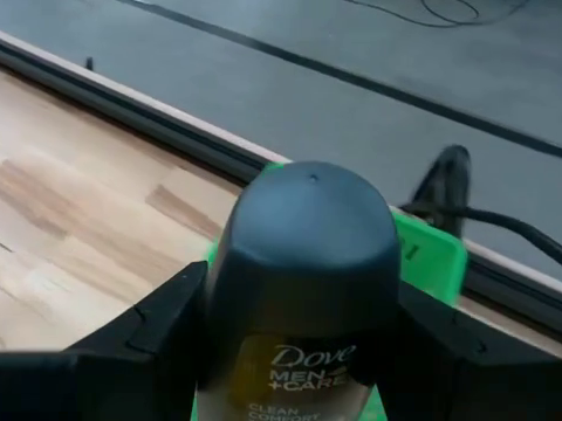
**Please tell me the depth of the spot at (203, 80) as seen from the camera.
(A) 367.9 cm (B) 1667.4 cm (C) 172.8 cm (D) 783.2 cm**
(C) 172.8 cm

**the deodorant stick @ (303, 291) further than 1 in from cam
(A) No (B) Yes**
(B) Yes

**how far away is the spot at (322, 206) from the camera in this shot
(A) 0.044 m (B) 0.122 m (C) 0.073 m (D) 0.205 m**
(C) 0.073 m

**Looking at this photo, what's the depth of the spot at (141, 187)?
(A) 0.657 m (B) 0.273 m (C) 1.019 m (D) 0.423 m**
(B) 0.273 m

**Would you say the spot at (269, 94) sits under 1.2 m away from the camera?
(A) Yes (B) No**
(B) No

